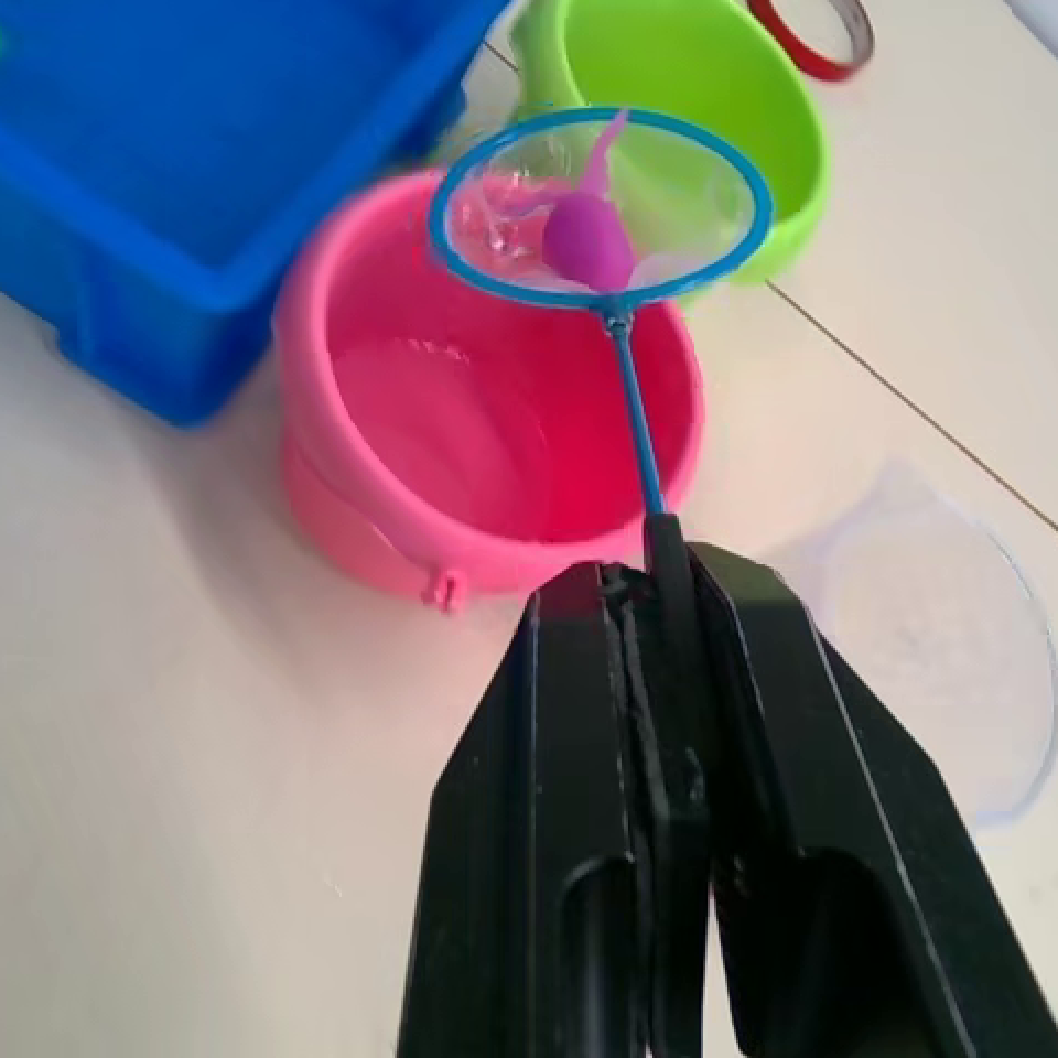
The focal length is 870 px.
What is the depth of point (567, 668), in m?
0.068
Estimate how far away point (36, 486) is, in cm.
23.7
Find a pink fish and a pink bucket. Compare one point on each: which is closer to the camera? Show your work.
Pink fish: pixel (594, 241), depth ≈ 19.0 cm
Pink bucket: pixel (479, 419), depth ≈ 29.2 cm
Comparison: 19.0 < 29.2
Closer: pink fish
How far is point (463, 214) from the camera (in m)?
0.196
